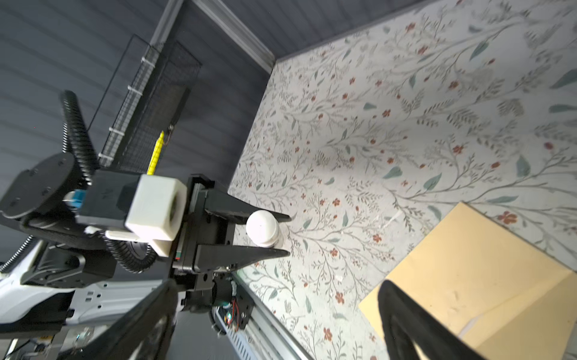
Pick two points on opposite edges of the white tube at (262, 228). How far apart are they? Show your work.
Actual span ≈ 2.4 cm
Opposite edges: (250, 238), (276, 219)
Span in pixels = √((276 - 250)² + (238 - 219)²) = 32 px
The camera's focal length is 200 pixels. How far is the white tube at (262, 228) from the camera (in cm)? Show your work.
Depth = focal length · actual span / span in pixels = 200 · 2.4 / 32 = 15.0 cm
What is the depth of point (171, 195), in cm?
12.0
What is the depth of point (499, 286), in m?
0.24
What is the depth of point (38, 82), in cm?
49.3
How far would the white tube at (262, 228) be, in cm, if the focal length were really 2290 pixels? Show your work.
Depth = focal length · actual span / span in pixels = 2290 · 2.4 / 32 = 171.8 cm
